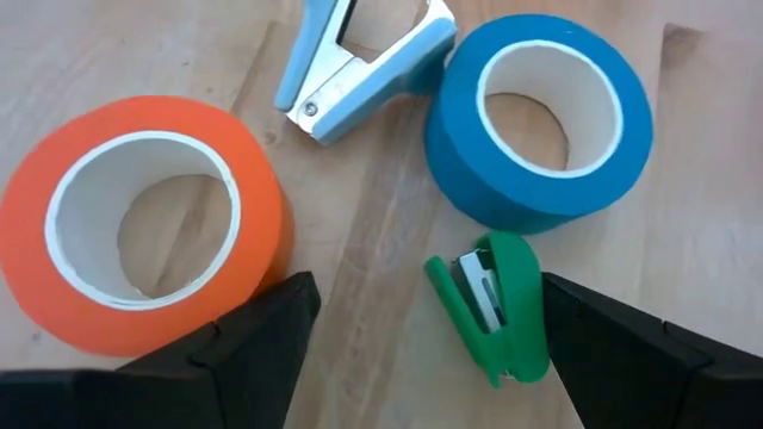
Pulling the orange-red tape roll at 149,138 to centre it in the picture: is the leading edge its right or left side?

right

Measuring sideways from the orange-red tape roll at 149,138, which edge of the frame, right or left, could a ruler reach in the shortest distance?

left

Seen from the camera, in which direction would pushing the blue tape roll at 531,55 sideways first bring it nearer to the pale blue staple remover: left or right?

left

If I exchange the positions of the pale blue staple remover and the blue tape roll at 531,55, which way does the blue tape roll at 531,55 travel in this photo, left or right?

left

